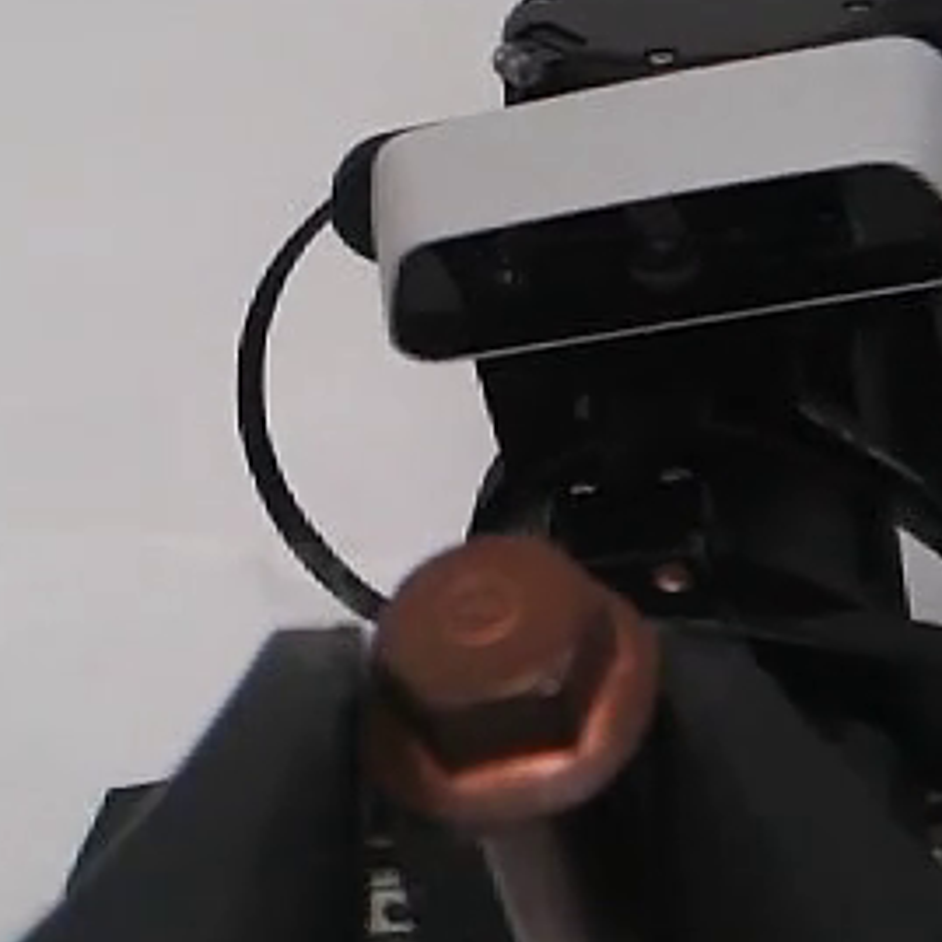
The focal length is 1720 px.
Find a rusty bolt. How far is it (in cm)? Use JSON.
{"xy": [513, 709], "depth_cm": 10.0}
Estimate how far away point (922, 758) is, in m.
0.22
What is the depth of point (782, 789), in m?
0.09
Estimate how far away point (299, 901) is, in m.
0.09
